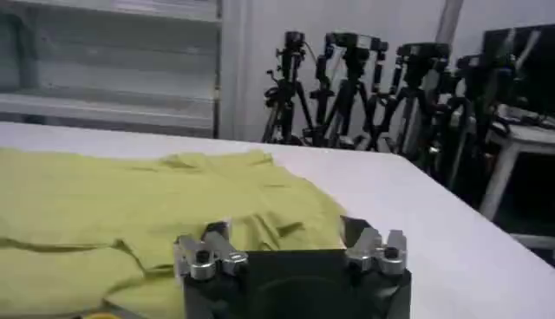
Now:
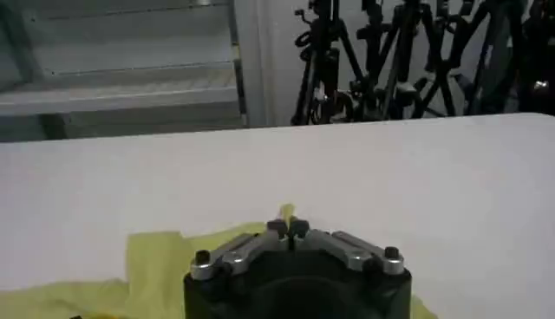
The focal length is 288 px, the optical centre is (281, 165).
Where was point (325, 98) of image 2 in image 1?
[281, 138]
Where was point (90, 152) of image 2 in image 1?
[109, 138]
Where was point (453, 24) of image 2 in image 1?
[384, 100]
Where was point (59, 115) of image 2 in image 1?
[44, 118]
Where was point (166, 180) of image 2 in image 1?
[163, 157]
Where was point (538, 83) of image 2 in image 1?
[431, 149]
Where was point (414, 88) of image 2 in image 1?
[352, 142]
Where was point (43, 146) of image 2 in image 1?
[72, 130]
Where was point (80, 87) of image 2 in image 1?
[77, 99]
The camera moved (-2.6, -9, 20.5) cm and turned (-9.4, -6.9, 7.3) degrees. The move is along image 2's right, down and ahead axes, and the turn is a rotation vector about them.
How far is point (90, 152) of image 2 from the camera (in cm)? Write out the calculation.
Same point in image 1: (109, 138)
Lens distortion: small
Without the rotation = (109, 138) rotated by (9.4, 6.9, -7.3) degrees = (145, 112)
Parallax in x = 145 - 90 = 55 px
Pixels from centre = 145 - 281 = -136 px
Depth = (focal length × move right - pixels from centre × move ahead) / parallax = (288 × (-2.6) - (-136) × 20.5) / 55 = (-748.8 - (-2788)) / 55 = 2039.2 / 55 = 37.1 cm
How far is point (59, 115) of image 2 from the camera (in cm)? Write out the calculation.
Same point in image 1: (44, 118)
Lens distortion: small
Without the rotation = (44, 118) rotated by (9.4, 6.9, -7.3) degrees = (85, 101)
Parallax in x = 85 - 59 = 26 px
Pixels from centre = 85 - 281 = -196 px
Depth = (focal length × move right - pixels from centre × move ahead) / parallax = (288 × (-2.6) - (-196) × 20.5) / 26 = (-748.8 - (-4018)) / 26 = 3269.2 / 26 = 125.7 cm
